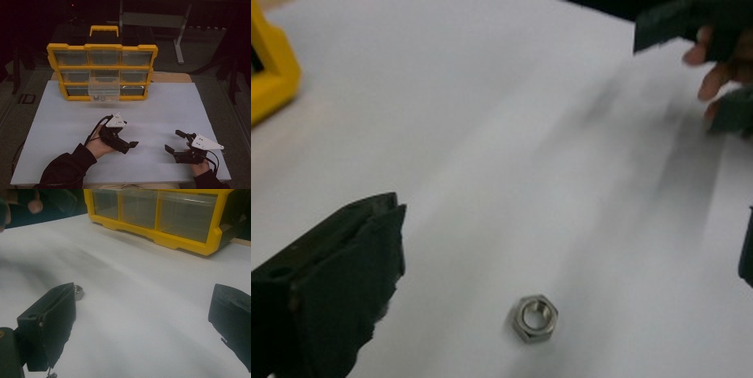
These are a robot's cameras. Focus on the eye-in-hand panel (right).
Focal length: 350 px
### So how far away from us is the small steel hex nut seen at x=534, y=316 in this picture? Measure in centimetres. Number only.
18.6

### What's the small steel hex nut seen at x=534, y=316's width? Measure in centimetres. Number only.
2.4

